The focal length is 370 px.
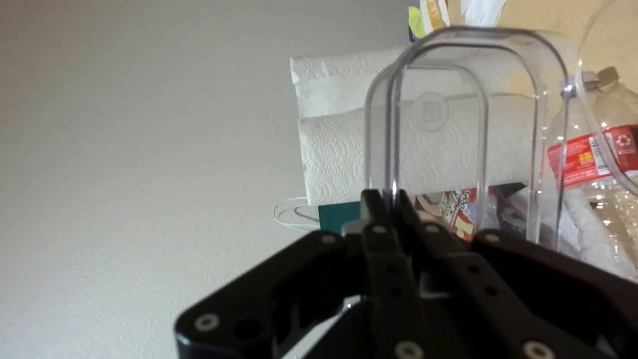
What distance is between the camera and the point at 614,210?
284 mm

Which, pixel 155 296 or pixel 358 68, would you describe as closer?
pixel 358 68

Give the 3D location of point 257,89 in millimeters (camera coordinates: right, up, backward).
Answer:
(-170, 244, -974)

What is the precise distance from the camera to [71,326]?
0.807 m

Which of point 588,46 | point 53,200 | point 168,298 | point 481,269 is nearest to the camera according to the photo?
point 481,269

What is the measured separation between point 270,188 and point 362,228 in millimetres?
770

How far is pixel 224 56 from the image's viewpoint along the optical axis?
0.998 m

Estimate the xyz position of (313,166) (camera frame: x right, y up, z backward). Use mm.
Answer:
(-8, 15, -393)

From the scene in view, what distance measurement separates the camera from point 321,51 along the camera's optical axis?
1.012 meters

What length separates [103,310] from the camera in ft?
2.683

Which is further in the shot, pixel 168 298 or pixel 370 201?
pixel 168 298

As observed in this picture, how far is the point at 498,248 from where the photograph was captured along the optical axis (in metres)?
0.116

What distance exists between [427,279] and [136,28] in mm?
1140

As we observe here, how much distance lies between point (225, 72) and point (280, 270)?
96.7cm

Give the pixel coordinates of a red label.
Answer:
(593, 154)

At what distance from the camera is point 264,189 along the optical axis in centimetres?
88.9

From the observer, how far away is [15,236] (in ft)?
2.837
